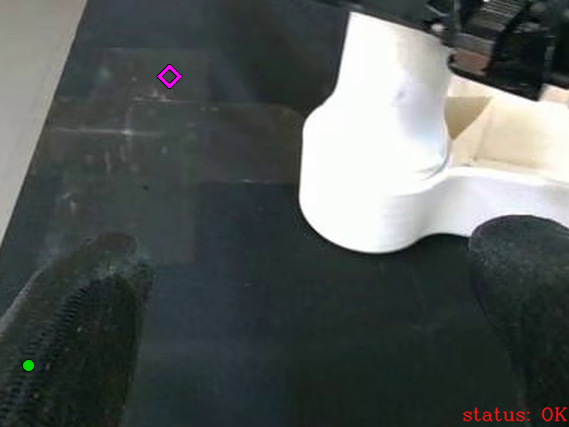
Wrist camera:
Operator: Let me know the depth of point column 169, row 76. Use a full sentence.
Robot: Point column 169, row 76 has a depth from the camera of 327 mm.
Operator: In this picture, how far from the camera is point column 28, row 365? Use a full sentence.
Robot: The estimated depth of point column 28, row 365 from the camera is 66 mm.
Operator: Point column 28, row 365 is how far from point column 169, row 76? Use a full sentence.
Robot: The 3D distance between point column 169, row 76 and point column 28, row 365 comes to 278 mm.
